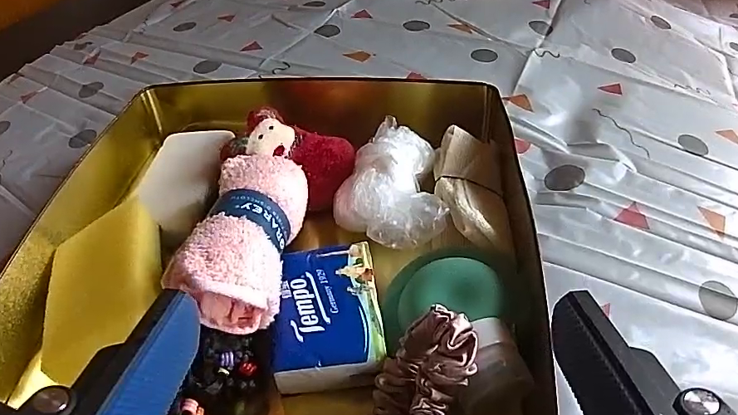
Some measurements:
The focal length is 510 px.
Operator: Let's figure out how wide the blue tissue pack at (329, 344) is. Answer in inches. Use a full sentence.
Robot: A grasp on the blue tissue pack at (329, 344) requires a jaw opening of about 2.0 in.
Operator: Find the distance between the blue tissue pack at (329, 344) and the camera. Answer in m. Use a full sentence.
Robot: The range from the camera to the blue tissue pack at (329, 344) is 0.222 m.
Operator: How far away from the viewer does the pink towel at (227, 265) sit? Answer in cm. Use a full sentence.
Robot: The pink towel at (227, 265) appears at a camera distance of 21.1 cm.
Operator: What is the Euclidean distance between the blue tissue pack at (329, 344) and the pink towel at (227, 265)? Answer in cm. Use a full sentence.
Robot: The distance separating the blue tissue pack at (329, 344) and the pink towel at (227, 265) is roughly 5.9 cm.
